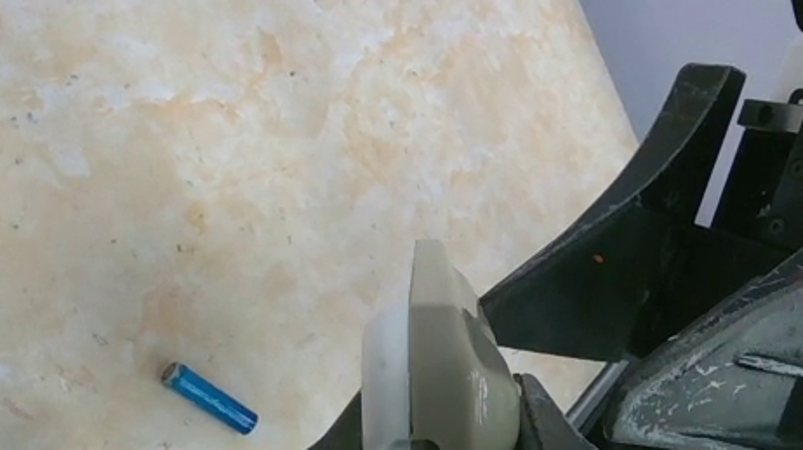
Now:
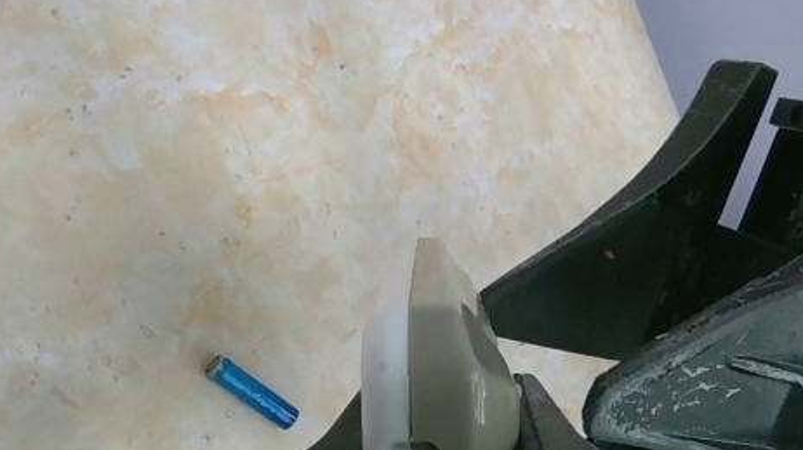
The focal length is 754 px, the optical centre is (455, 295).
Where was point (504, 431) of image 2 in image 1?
on the gripper
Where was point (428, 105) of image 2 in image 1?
[380, 110]
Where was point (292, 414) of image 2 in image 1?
[252, 419]
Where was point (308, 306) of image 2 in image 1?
[264, 311]
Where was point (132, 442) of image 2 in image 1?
out of view
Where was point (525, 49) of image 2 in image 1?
[475, 55]
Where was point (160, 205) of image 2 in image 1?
[111, 213]
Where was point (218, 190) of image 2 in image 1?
[169, 197]
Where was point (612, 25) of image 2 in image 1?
[560, 31]
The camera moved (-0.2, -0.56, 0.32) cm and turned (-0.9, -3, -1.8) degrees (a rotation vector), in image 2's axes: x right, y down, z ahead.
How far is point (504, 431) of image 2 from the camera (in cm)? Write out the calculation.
In image 1: it moves with the camera, so can't triangulate
Estimated depth ≈ 10.2 cm
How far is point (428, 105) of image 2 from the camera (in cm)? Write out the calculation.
In image 1: (380, 110)
Lens distortion: small
Without the rotation = (380, 110) rotated by (0.9, 3, 1.8) degrees = (426, 96)
Shift in y = 96 - 105 = -9 px, too small to triangulate
Estimated depth ≈ 44.0 cm
